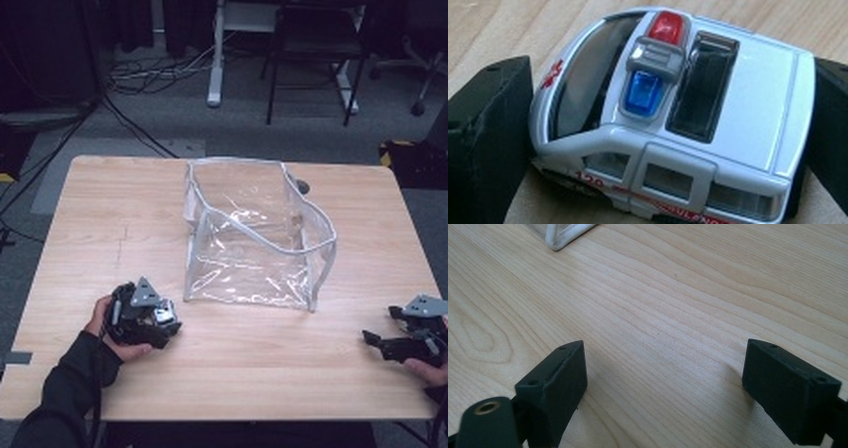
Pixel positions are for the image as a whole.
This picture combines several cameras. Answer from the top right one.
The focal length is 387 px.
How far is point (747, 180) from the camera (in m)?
0.073
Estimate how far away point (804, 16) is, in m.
0.121
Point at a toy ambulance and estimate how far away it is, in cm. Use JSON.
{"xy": [674, 125], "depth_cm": 7.7}
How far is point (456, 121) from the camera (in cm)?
6.7
